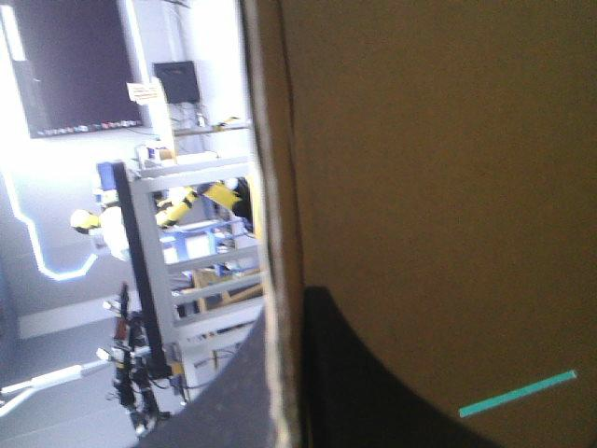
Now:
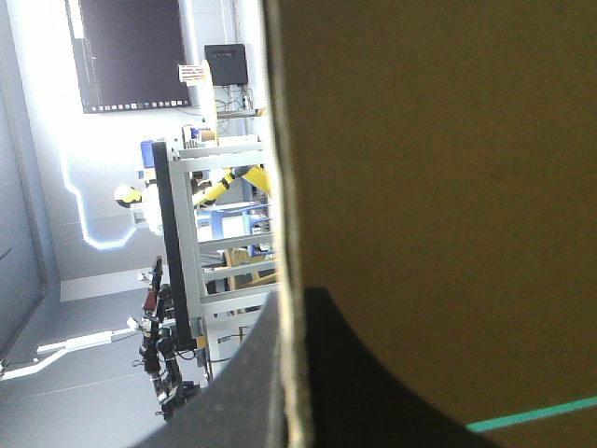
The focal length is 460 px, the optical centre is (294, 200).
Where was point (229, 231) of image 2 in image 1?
[194, 252]
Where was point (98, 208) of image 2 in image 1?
[53, 237]
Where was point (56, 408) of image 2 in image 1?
out of view
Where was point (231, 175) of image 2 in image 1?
[193, 193]
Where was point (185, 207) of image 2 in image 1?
[150, 228]
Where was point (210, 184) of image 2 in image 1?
[171, 204]
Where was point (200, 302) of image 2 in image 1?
[173, 327]
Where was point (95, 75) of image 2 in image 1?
[40, 99]
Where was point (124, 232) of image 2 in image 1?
[84, 261]
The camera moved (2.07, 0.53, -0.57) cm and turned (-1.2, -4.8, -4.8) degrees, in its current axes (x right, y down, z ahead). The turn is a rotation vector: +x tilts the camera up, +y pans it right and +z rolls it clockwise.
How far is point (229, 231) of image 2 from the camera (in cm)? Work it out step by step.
Same point in image 1: (194, 252)
Lens distortion: small
Corrected for the turn = (194, 252) rotated by (1.2, 4.8, 4.8) degrees = (230, 235)
Shift in y = 235 - 231 = 4 px, too small to triangulate
Depth ≈ 485.9 cm
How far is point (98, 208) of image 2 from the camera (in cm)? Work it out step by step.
Same point in image 1: (53, 237)
Lens distortion: small
Corrected for the turn = (53, 237) rotated by (1.2, 4.8, 4.8) degrees = (99, 208)
Shift in x = 99 - 98 = 1 px, too small to triangulate
Depth ≈ 656.2 cm
